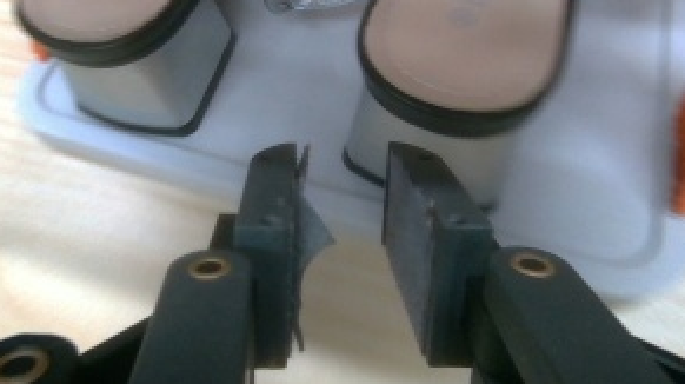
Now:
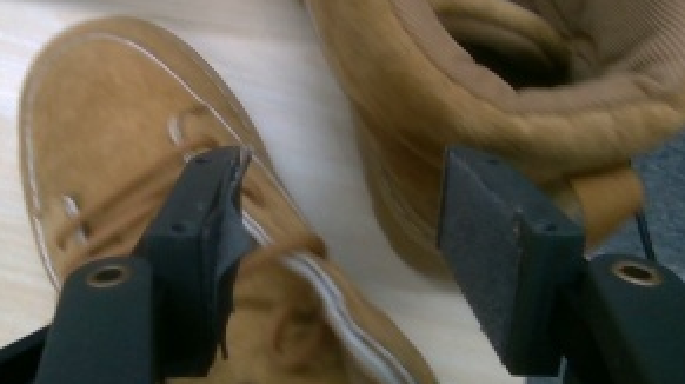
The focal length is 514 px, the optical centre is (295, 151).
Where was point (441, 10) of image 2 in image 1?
out of view
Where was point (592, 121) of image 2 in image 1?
out of view
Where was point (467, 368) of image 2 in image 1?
out of view
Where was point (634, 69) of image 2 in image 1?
out of view
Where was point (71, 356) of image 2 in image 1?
on the gripper
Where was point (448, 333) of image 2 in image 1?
out of view
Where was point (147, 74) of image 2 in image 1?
out of view
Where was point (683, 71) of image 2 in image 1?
out of view
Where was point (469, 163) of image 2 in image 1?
on the gripper
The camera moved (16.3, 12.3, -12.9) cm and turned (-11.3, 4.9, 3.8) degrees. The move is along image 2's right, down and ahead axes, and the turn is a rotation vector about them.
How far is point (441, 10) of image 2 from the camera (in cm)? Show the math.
Match in image 1: out of view, so can't triangulate
Depth ≈ 14.3 cm
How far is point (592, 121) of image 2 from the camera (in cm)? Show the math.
Match in image 1: out of view, so can't triangulate
Depth ≈ 11.1 cm
